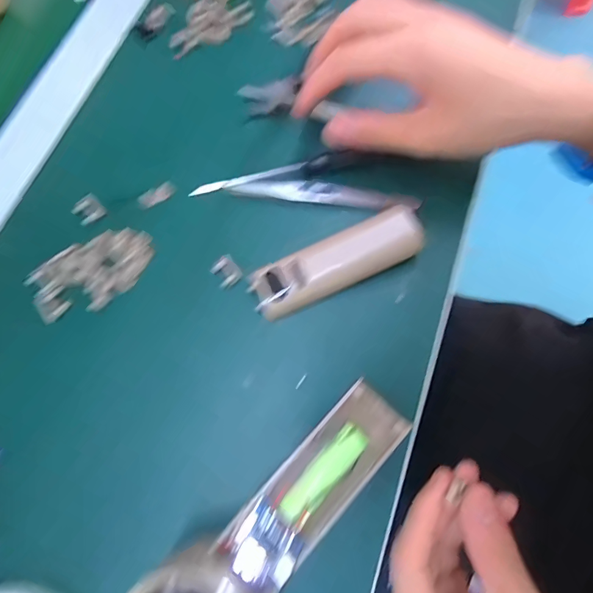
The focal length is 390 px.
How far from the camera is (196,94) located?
13.12 inches

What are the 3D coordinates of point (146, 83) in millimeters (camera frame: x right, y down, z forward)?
(-127, -179, 328)

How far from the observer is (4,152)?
0.998 ft

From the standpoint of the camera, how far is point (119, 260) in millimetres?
252

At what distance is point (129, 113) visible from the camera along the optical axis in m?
0.334

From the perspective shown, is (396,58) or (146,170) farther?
(146,170)

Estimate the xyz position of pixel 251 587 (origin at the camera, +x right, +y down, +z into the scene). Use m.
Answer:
(-0.019, 0.123, 0.165)

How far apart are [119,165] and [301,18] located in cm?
19.5

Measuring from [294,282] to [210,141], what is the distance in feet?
0.627

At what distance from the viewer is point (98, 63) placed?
1.063 feet

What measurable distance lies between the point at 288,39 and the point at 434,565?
0.370m

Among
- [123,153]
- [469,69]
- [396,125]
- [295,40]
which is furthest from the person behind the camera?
[123,153]

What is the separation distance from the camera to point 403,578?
0.181 m

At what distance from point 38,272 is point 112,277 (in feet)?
0.157

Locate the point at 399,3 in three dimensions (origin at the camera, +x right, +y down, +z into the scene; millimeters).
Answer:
(58, -165, 219)

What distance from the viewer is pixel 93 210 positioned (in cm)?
26.7

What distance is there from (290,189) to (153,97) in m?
0.169

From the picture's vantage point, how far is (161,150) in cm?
34.7

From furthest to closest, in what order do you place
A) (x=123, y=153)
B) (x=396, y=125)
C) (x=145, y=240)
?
(x=123, y=153) → (x=145, y=240) → (x=396, y=125)

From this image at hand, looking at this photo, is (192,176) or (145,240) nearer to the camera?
(145,240)

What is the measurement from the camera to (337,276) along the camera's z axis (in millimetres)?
237

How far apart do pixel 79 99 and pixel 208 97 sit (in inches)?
4.18
